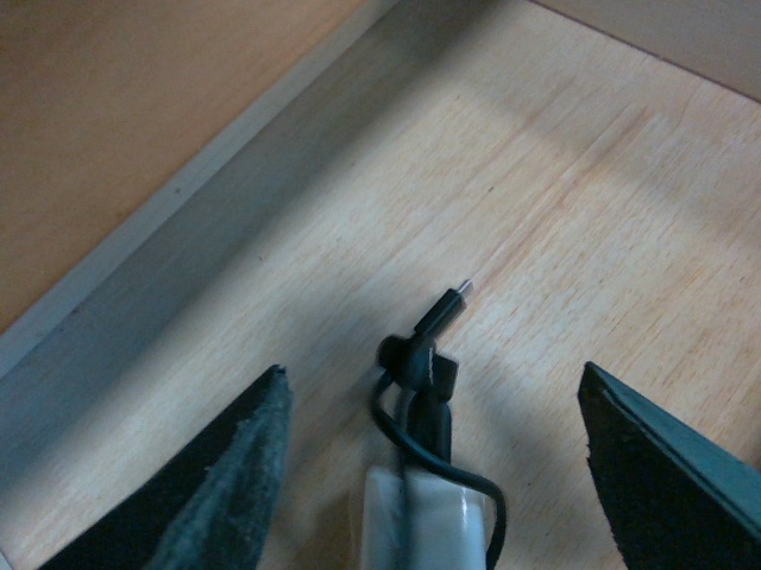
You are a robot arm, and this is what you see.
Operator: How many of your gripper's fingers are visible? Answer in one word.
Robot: Two
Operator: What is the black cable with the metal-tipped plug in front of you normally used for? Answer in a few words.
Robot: Charging or connecting devices
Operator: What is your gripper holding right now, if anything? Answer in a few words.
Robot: Nothing, it's open
Operator: What about the charger at [416, 521], within 3 centimeters of the jaw tips?
Robot: No.
